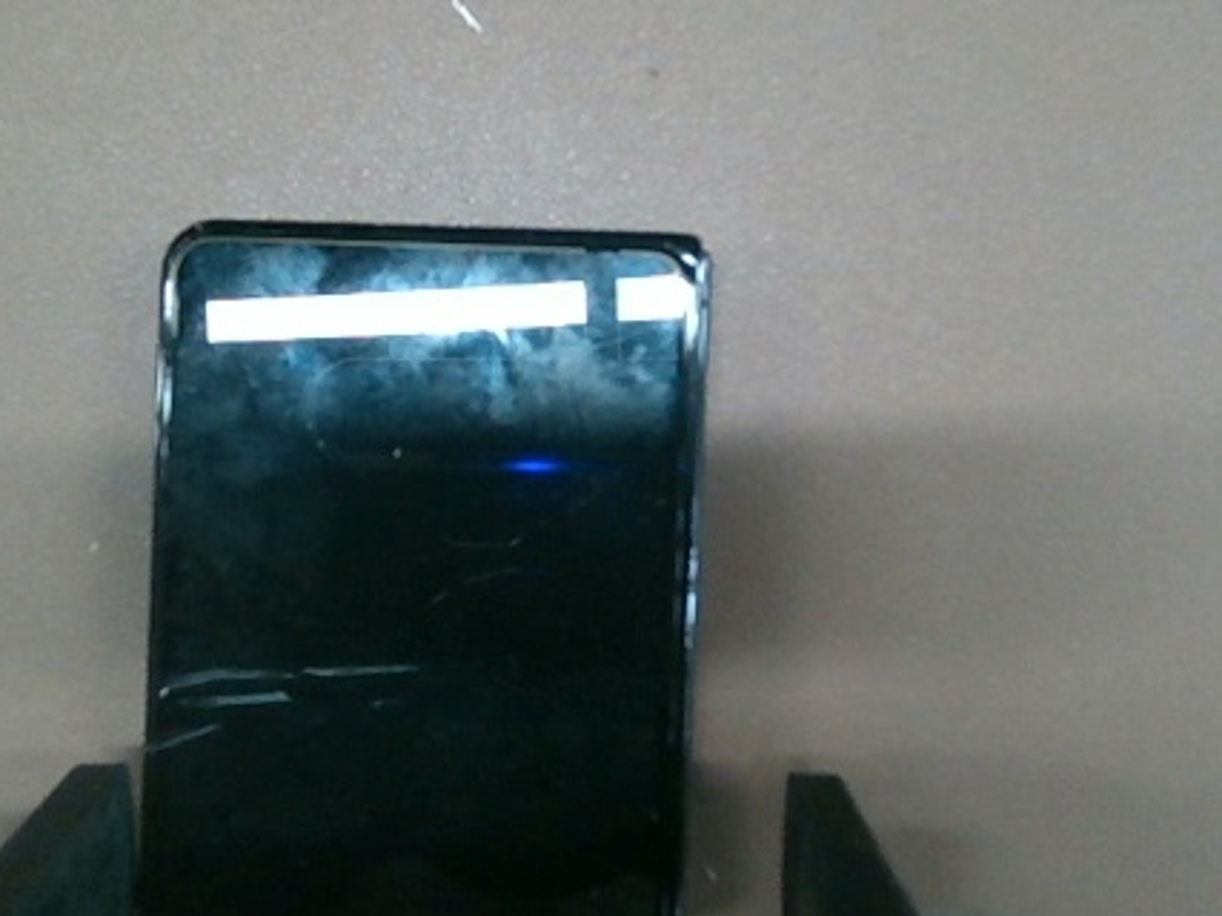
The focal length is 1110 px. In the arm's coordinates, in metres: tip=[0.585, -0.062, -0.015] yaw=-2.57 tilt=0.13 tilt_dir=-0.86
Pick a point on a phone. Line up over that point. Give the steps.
Phone: pixel (424, 642)
Spot straight below the gripper: (469, 799)
Offset right in the picture ~ -0.003 m
Offset up in the picture ~ 0.029 m
Picture right, in the arm's axes = (cos(yaw), sin(yaw)) = (cos(-2.57), sin(-2.57)) = (-0.841, -0.541)
Picture up, in the arm's axes = (-sin(yaw), cos(yaw)) = (0.541, -0.841)
Move = offset right * picture right + offset up * picture up = -0.003 * (-0.841, -0.541) + 0.029 * (0.541, -0.841) = (0.018, -0.023) m
New position = tip + move = (0.585, -0.062) + (0.018, -0.023) = (0.603, -0.085) m
Length of the move = sqrt(0.018**2 + (-0.023)**2) = 0.029 m
Lined up to begin with (within 0.02 m)? 0.029 >= 0.02, so no
